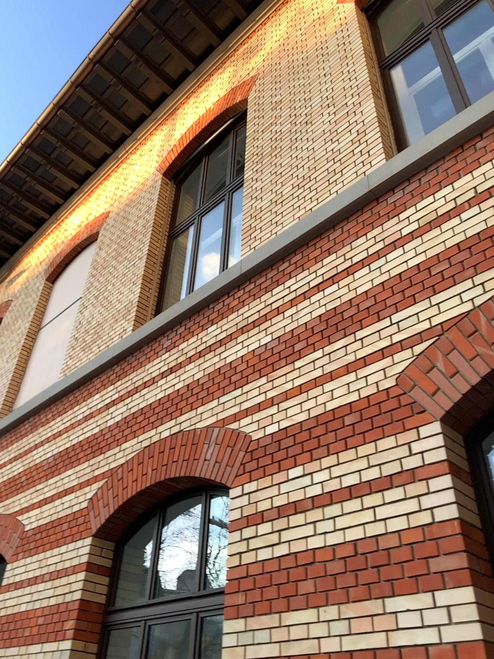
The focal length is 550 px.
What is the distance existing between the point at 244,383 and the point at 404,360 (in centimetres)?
132

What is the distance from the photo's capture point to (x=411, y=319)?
3.24 m

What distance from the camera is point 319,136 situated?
4.90 metres

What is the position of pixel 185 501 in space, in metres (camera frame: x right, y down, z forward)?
(-0.48, 1.42, 4.32)

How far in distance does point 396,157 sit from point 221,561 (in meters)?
2.95

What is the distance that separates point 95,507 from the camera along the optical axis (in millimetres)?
4777

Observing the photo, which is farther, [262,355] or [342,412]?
[262,355]

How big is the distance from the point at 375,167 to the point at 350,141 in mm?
682

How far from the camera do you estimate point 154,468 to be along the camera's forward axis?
4.42 metres

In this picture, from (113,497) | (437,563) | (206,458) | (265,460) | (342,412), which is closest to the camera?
(437,563)

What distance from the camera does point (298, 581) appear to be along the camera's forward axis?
9.59 ft

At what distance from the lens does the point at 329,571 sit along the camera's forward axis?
2.82 m

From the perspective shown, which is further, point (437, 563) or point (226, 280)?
point (226, 280)

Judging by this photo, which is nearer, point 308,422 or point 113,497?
point 308,422

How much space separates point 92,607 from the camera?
445 cm

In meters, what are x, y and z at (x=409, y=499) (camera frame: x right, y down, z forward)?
(0.81, 0.88, 2.72)

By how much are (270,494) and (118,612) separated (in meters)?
2.01

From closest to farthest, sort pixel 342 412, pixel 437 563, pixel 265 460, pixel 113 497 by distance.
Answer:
pixel 437 563 < pixel 342 412 < pixel 265 460 < pixel 113 497

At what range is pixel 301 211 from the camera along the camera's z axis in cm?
461

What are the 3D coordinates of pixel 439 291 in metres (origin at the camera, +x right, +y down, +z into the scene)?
(1.13, -0.19, 3.18)

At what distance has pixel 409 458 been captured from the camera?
9.25 ft

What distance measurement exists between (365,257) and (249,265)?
1.21m

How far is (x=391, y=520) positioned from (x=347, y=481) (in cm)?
34
